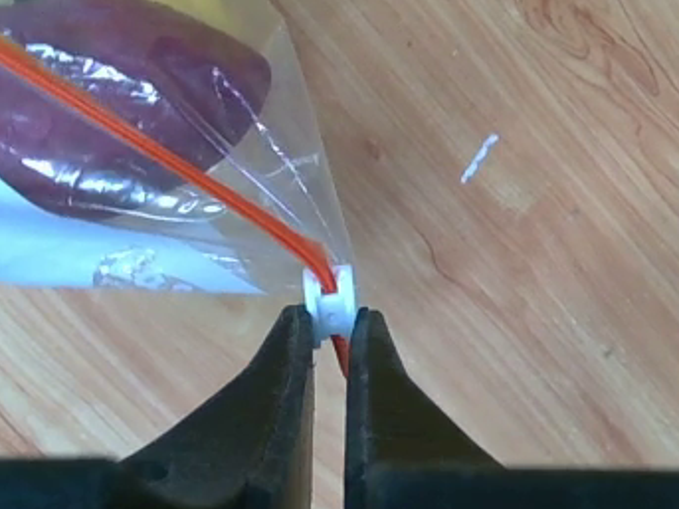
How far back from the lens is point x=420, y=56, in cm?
33.7 cm
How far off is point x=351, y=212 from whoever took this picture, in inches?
13.3 in
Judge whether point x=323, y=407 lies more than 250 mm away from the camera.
no
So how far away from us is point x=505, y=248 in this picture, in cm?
34.4 cm
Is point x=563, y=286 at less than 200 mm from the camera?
no
